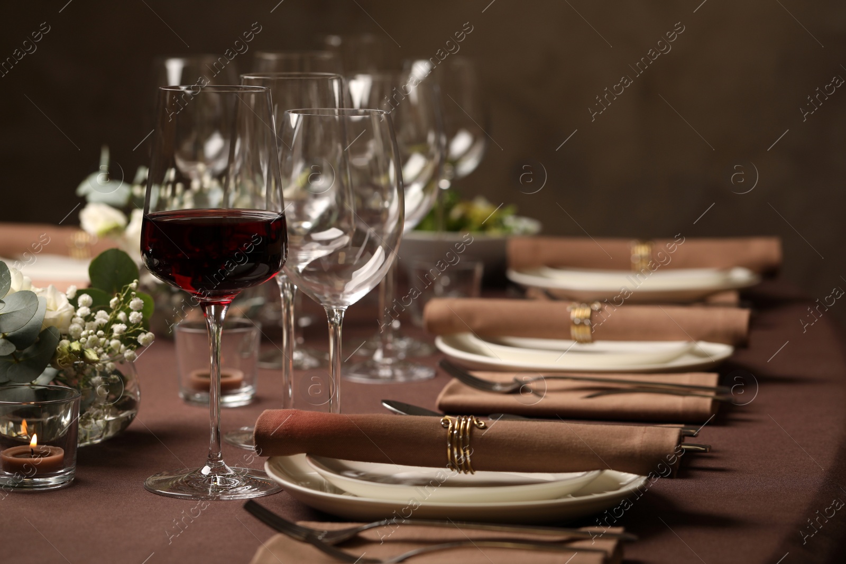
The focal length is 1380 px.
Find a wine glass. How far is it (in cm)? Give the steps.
Pixel: (212, 238)
Opposite edges: (212, 498), (215, 89)
Apparent span = √((215 − 212)² + (498 − 89)²) = 409 px
Real span ≈ 24.3 cm
Depth = focal length × real span ÷ apparent span = 1380 × 24.3 ÷ 409 = 82.0 cm
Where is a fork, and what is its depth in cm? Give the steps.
Pixel: (355, 530)
Opposite edges: (244, 507), (636, 537)
Apparent span = √((636 − 244)² + (537 − 507)²) = 393 px
Real span ≈ 20.5 cm
Depth = focal length × real span ÷ apparent span = 1380 × 20.5 ÷ 393 = 72.0 cm
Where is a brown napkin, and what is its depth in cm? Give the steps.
Pixel: (485, 443)
Opposite edges: (258, 433), (674, 450)
Apparent span = √((674 − 258)² + (450 − 433)²) = 416 px
Real span ≈ 24.0 cm
Depth = focal length × real span ÷ apparent span = 1380 × 24.0 ÷ 416 = 79.6 cm
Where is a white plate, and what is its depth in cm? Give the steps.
Pixel: (427, 508)
Opposite edges: (268, 474), (630, 495)
Apparent span = √((630 − 268)² + (495 − 474)²) = 363 px
Real span ≈ 19.6 cm
Depth = focal length × real span ÷ apparent span = 1380 × 19.6 ÷ 363 = 74.5 cm
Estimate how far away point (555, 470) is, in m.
0.792
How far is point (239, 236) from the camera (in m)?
0.814
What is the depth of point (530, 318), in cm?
115.6
